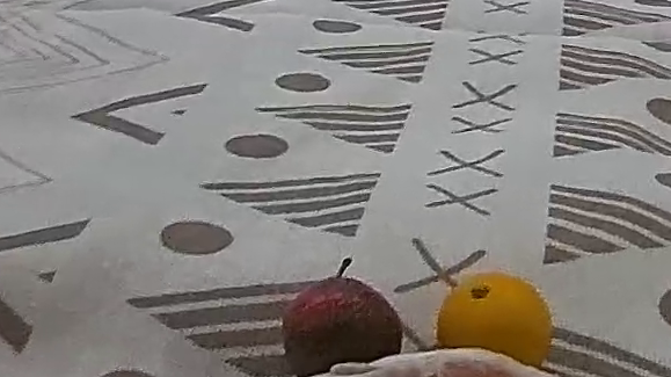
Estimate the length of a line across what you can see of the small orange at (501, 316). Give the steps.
Physical size: about 2.5 cm
Endpoints: (442, 304), (553, 327)
Apparent size = sqrt((553 - 442)^2 + (327 - 304)^2) = 113 px
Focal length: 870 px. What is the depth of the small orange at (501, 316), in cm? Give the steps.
Depth = focal length * physical size / apparent size = 870 * 2.5 / 113 = 19.2 cm
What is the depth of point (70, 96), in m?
0.299
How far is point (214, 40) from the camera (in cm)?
33.1
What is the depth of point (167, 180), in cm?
24.9
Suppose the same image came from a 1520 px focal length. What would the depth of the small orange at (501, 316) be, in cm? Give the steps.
Depth = focal length * physical size / apparent size = 1520 * 2.5 / 113 = 33.6 cm
